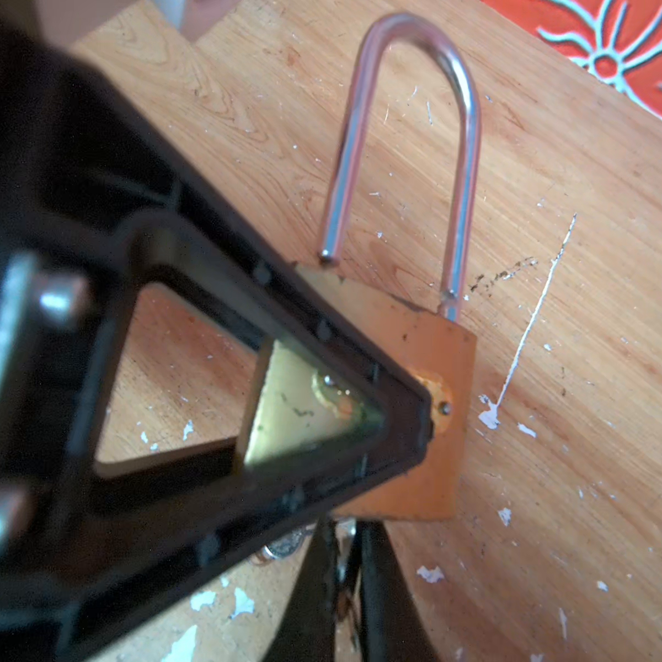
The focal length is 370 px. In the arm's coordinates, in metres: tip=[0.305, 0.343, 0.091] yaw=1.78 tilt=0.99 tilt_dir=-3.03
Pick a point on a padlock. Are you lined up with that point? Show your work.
Padlock: pixel (437, 475)
Where the gripper would land if lowered straight down: (319, 536)
Gap right in the image ≈ 0.020 m
Gap up in the image ≈ 0.011 m
Image right, in the arm's axes = (cos(yaw), sin(yaw)) = (cos(1.78), sin(1.78)) = (-0.208, 0.978)
Image up, in the arm's axes = (-sin(yaw), cos(yaw)) = (-0.978, -0.208)
Move = gap right × image right + gap up × image up = 0.020 × (-0.208, 0.978) + 0.011 × (-0.978, -0.208) = (-0.015, 0.017) m
Target = tip + move = (0.305, 0.343) + (-0.015, 0.017) = (0.290, 0.360) m
Length of the move = √((-0.015)² + 0.017²) = 0.023 m
Lined up (within 0.02 m)? 0.023 ≥ 0.02, so no
